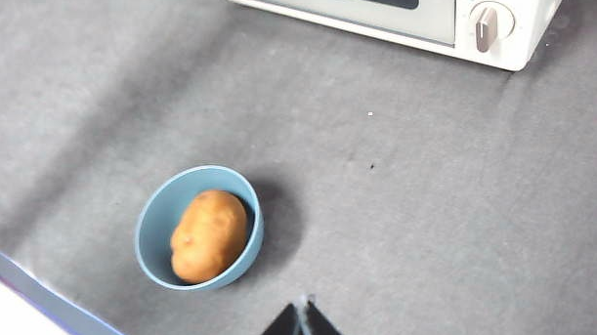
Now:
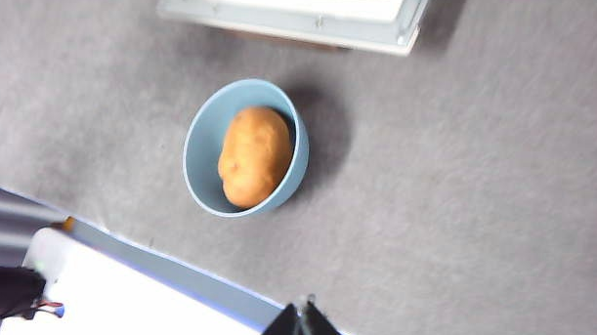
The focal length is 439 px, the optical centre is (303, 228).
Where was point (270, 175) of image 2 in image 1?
[221, 256]
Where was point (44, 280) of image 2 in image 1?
out of view
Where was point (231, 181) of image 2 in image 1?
[181, 254]
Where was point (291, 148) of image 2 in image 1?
[247, 236]
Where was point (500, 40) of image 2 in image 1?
[439, 186]
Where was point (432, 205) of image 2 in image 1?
[363, 314]
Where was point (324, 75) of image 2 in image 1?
[288, 177]
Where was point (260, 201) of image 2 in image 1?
[206, 280]
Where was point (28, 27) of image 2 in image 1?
[7, 58]
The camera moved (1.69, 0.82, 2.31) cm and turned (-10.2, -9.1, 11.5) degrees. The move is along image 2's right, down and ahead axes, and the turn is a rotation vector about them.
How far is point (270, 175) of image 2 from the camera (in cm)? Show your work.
In image 1: (221, 256)
Lens distortion: small
Corrected for the turn = (221, 256) rotated by (10.2, 9.1, -11.5) degrees = (291, 187)
Parallax in x = 291 - 270 = 21 px
Pixels from centre = 291 - 303 = -12 px
Depth = (focal length * move right - pixels from centre * move ahead) / parallax = (439 * 1.69 - (-12) * 2.31) / 21 = (741.91 - (-27.72)) / 21 = 769.63 / 21 = 36.6 cm
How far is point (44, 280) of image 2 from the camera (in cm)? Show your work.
In image 1: out of view, so can't triangulate
Estimated depth ≈ 56.8 cm
